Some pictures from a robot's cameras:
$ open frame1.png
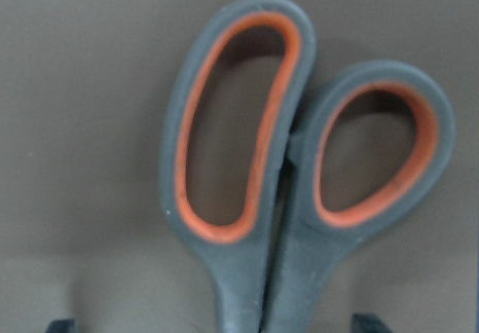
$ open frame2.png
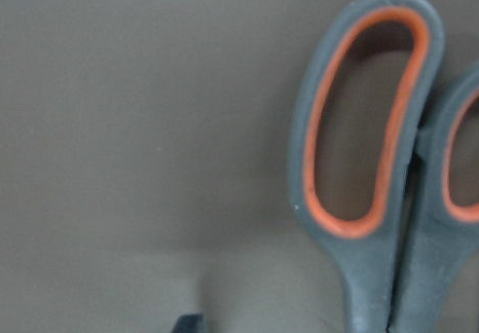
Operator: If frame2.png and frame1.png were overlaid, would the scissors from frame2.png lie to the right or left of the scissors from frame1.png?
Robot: right
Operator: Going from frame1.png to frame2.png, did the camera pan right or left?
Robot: left
